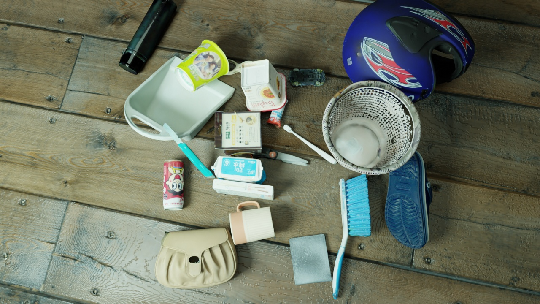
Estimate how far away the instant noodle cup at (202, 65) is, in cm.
107.4
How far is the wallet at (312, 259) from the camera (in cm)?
101.0
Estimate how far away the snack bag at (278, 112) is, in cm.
109.9
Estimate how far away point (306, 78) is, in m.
1.10
